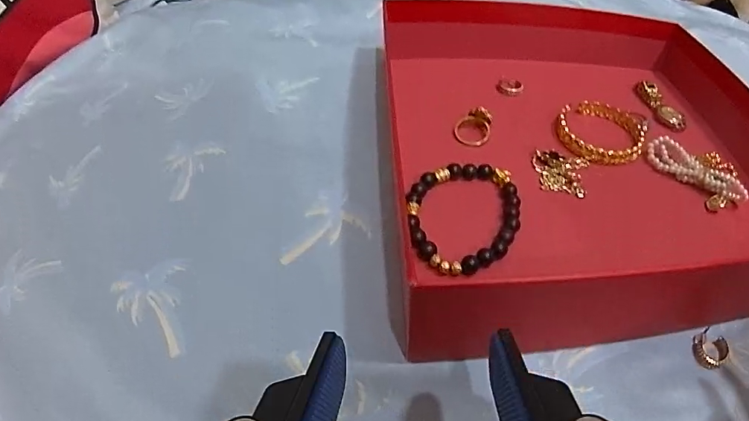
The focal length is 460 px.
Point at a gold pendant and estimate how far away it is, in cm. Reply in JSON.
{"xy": [557, 171], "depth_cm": 23.9}
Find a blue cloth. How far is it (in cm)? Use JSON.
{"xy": [118, 223], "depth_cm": 20.3}
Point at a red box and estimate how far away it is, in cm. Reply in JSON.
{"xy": [564, 313], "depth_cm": 14.5}
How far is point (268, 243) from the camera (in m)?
0.20
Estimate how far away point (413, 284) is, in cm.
12.7
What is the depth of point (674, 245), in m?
0.21
